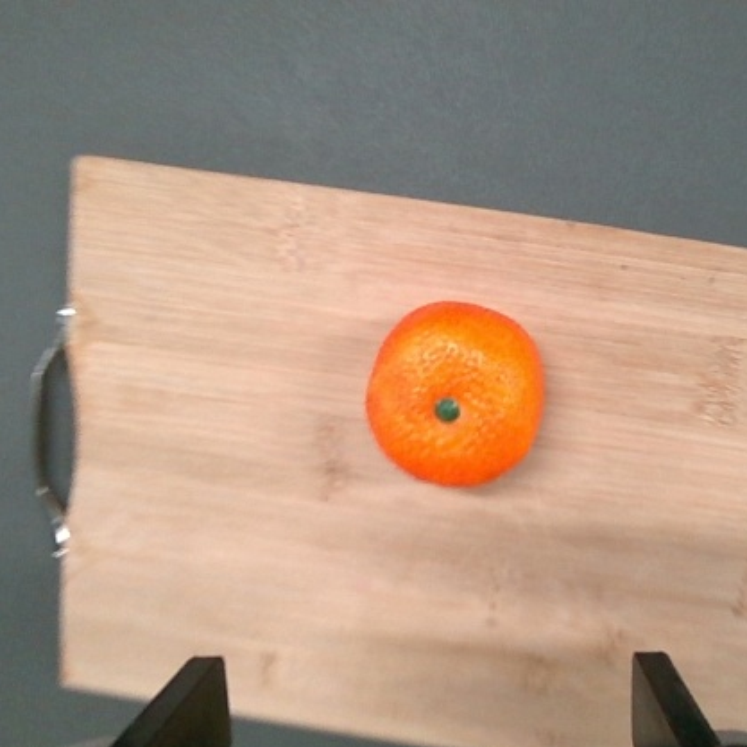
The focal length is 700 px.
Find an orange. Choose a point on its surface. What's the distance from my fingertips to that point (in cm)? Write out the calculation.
Where the fingertips would meet: pixel (432, 700), depth ≈ 16.4 cm
Orange: pixel (457, 371), depth ≈ 23.5 cm
Ahead = object depth - fingertip depth = 23.5 - 16.4 = 7.1 cm
Right of the fingertips ≈ 0.4 cm
Down from the fingertips ≈ -8.4 cm
Distance = √(ahead² + right² + down²) = √(7.1² + 0.4² + (-8.4)²) = 11.0 cm
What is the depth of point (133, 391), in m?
0.296
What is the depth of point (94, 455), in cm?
30.2
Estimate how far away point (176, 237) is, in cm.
28.3
